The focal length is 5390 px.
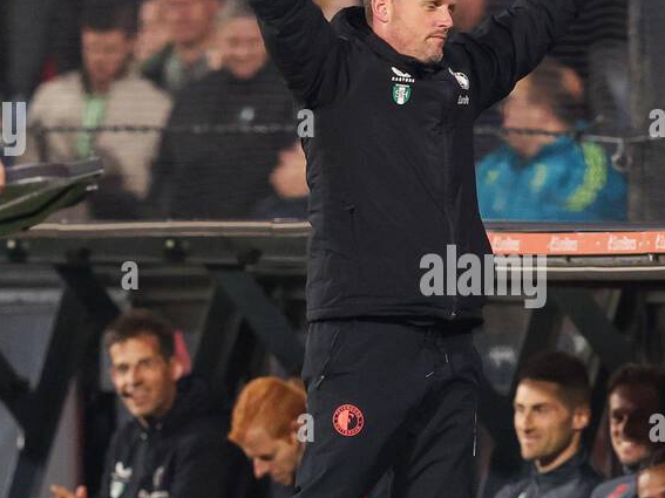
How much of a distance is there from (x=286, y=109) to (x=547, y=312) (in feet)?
4.92

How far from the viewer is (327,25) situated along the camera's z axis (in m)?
12.9

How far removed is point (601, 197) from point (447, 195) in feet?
24.1

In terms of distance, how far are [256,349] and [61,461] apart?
1.64 metres

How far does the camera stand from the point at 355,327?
1296 cm

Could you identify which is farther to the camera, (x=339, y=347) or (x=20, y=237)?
(x=20, y=237)

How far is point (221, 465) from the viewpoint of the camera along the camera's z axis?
2168 cm

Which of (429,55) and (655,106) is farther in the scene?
(655,106)

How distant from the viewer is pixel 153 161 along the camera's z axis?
2273cm

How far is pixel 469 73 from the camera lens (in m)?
13.3

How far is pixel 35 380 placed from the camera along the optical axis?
2600cm

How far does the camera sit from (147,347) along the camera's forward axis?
2209cm

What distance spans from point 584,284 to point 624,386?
458 millimetres

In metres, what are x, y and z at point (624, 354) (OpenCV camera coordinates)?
(1.19, 0.43, 22.00)

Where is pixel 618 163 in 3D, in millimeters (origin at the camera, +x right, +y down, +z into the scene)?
(1076, -322, 20266)

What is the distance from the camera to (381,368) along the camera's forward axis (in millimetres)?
12897

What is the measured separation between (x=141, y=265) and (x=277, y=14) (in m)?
12.0

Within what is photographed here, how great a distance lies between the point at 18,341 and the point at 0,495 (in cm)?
77

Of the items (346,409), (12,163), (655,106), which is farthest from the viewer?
(12,163)

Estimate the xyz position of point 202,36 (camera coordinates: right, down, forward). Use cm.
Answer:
(-54, -89, 2263)

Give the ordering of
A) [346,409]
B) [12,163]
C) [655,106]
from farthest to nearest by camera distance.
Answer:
[12,163]
[655,106]
[346,409]

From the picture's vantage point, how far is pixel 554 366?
20152 mm

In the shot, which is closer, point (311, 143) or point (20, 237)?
point (311, 143)
